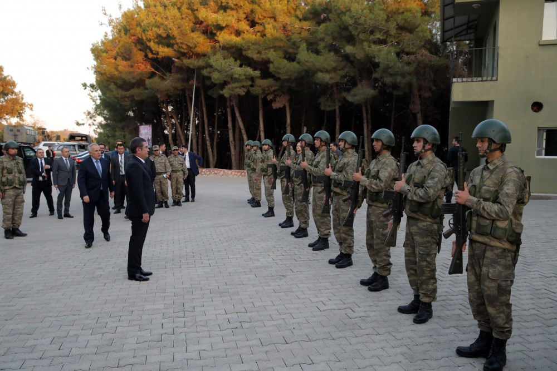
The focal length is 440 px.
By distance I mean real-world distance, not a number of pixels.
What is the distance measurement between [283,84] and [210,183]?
720 cm

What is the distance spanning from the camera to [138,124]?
3428 cm

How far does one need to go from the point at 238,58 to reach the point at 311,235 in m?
19.7

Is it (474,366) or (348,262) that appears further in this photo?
(348,262)

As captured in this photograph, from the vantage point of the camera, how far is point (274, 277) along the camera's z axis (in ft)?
19.9

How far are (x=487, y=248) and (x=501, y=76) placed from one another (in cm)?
1318

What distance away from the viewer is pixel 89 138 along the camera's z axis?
4378 cm

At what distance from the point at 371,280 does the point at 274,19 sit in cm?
2222

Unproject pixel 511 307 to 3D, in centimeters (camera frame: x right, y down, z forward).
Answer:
(187, 98, 352)

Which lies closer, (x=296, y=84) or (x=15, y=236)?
(x=15, y=236)

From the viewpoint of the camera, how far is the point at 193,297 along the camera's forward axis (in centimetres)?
525

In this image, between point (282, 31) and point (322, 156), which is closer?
point (322, 156)

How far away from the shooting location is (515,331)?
423 cm

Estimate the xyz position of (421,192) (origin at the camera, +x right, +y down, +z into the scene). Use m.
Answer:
(1.42, 0.07, 4.35)

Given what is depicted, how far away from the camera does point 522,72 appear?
14.5m

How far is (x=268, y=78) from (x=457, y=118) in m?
10.8

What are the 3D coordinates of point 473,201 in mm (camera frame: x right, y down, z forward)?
(1578, 126, 3543)

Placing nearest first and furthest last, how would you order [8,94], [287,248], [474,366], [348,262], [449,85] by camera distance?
[474,366]
[348,262]
[287,248]
[449,85]
[8,94]

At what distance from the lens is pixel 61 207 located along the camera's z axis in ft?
37.9

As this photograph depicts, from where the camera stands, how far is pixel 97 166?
8.57 metres

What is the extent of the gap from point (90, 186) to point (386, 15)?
56.1ft

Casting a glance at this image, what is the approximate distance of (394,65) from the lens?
2005 centimetres

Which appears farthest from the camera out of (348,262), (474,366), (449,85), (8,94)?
(8,94)
